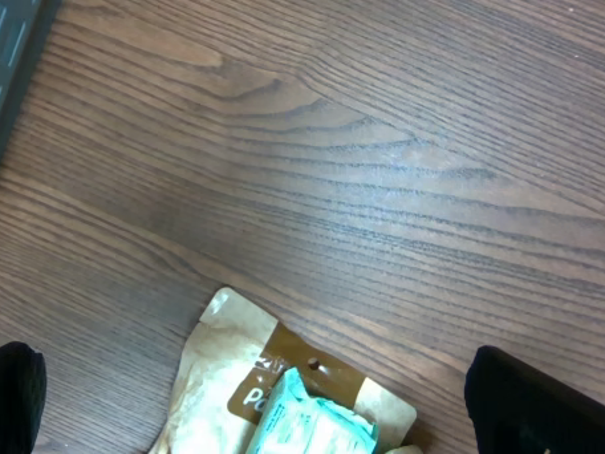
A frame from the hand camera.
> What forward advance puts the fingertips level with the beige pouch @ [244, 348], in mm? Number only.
133
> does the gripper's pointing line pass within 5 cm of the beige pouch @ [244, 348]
no
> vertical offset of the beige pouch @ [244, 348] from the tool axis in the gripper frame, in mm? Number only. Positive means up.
-119
